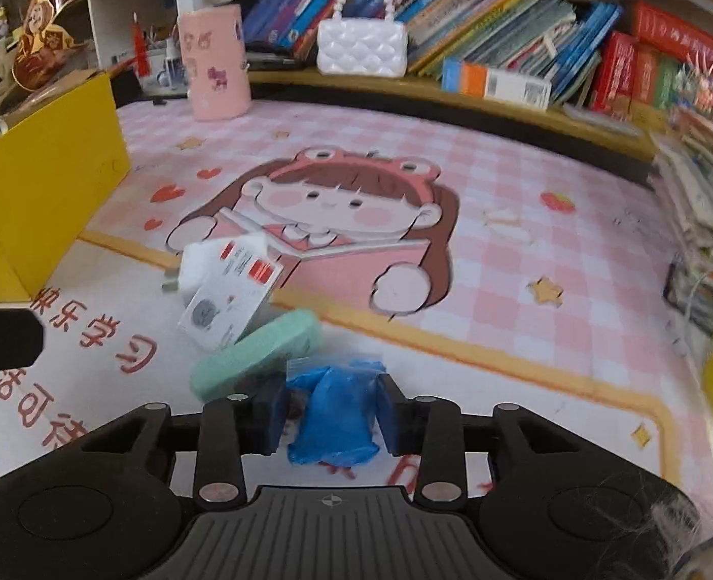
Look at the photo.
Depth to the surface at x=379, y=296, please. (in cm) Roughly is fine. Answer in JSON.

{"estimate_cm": 22}

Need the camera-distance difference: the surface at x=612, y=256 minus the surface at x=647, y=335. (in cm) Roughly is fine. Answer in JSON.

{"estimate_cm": 6}

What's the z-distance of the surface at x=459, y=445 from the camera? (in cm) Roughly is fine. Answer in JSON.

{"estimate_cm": 7}

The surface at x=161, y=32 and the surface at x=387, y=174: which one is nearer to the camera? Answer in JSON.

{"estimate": "surface at x=387, y=174"}

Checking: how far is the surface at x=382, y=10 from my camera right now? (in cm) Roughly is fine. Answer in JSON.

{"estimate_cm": 43}

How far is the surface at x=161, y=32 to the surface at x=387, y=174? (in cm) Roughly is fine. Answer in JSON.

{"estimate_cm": 79}

